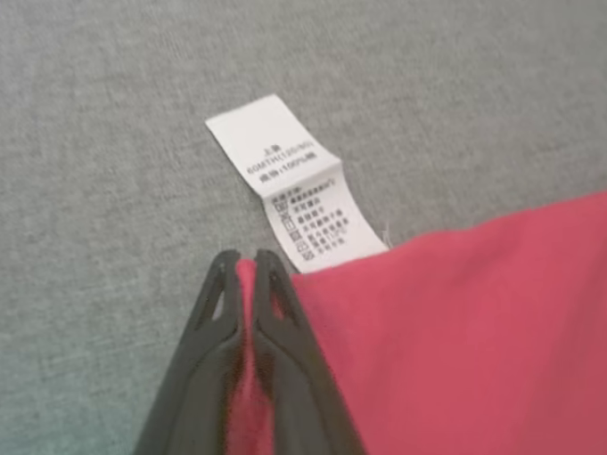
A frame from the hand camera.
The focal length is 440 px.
Give the true size of the white care label near (299, 187) along its longest axis. A rough figure will do.
6 cm
